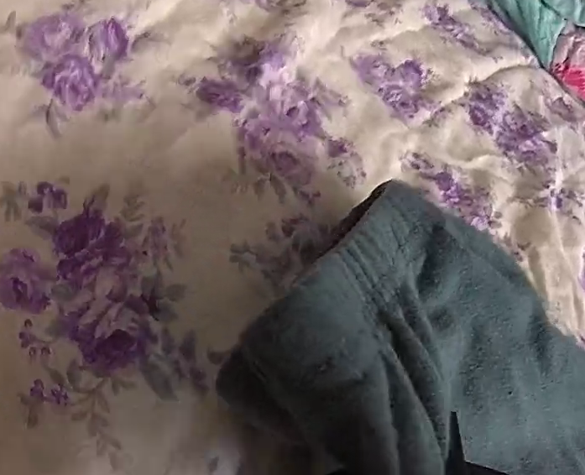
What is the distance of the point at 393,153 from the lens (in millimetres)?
216

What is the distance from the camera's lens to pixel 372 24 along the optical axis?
0.263 meters

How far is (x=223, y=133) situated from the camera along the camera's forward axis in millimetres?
168

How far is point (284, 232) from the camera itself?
0.530 feet

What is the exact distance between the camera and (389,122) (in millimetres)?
227

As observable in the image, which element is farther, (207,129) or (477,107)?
(477,107)

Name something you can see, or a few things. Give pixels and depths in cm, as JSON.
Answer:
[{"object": "pants", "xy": [504, 373], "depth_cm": 14.6}]

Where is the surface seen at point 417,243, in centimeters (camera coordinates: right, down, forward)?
(3.6, 0.2, 14.6)

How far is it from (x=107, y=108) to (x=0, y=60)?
0.040 m

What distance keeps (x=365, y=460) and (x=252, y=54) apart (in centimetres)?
15.7

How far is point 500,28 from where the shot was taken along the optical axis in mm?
371

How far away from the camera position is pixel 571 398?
15.6cm

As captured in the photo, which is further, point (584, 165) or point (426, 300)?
point (584, 165)

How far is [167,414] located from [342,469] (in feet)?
0.138

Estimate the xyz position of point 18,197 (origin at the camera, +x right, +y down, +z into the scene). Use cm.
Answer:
(-7.1, -1.2, 11.9)

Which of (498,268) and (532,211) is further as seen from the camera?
(532,211)

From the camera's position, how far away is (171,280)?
5.19 inches

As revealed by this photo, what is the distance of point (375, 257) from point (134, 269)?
6.2cm
